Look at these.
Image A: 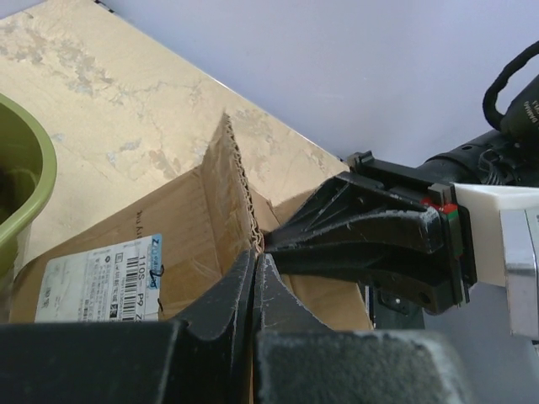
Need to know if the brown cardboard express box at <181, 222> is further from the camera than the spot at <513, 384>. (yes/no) no
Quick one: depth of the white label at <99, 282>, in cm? From the look of it, the white label at <99, 282> is 21.5 centimetres from the camera.
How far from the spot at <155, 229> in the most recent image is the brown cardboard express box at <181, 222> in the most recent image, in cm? In the real scene, the brown cardboard express box at <181, 222> in the most recent image and the spot at <155, 229> in the most recent image are separated by 2.2 centimetres, point to point.
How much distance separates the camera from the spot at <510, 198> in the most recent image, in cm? The z-distance from the camera to the spot at <510, 198> in the most recent image is 14.4 centimetres.
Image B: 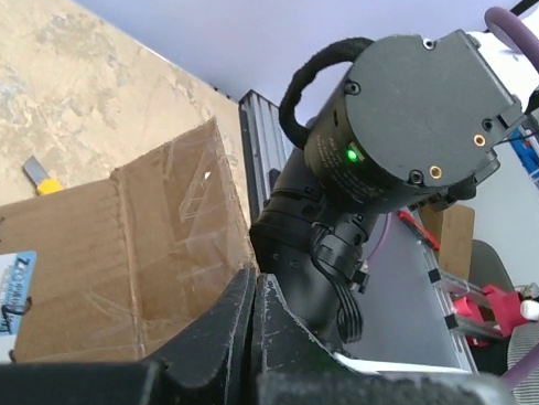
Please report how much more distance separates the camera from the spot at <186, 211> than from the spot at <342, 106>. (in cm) Relative to the camera, the spot at <186, 211> is deeper than the spot at <342, 106> by 3.7 centimetres.
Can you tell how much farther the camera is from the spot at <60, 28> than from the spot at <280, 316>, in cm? Behind the spot at <280, 316>, at a greater camera distance, sits the spot at <60, 28>, by 47.4 centimetres.
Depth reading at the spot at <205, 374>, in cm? From the lens, the spot at <205, 374> is about 6.5 centimetres away.
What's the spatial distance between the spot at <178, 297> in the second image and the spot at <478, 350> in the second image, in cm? The real-world distance between the spot at <178, 297> in the second image and the spot at <478, 350> in the second image is approximately 105.1 centimetres.
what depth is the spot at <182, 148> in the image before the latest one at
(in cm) Looking through the camera, the spot at <182, 148> in the image before the latest one is about 55.0 centimetres away.
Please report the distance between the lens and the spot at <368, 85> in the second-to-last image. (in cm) Measured from the camera, the spot at <368, 85> in the second-to-last image is 71.2 centimetres away.
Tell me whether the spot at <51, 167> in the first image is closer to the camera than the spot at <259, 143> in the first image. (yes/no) yes
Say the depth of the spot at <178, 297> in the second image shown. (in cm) The estimated depth of the spot at <178, 297> in the second image shown from the camera is 16.7 centimetres.
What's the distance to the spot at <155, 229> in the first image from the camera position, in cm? In camera coordinates, the spot at <155, 229> in the first image has a depth of 20.7 centimetres.
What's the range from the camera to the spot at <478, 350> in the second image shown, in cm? The spot at <478, 350> in the second image shown has a depth from the camera of 101.0 centimetres.
